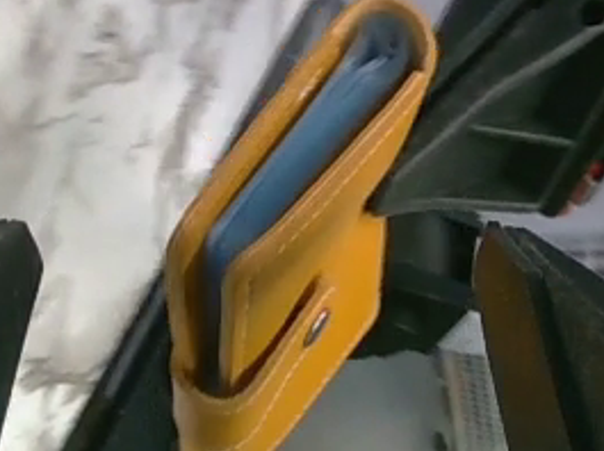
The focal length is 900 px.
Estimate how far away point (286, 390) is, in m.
0.199
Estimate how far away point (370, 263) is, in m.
0.229
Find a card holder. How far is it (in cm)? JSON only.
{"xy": [276, 249], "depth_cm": 16.0}
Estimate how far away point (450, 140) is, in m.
0.230
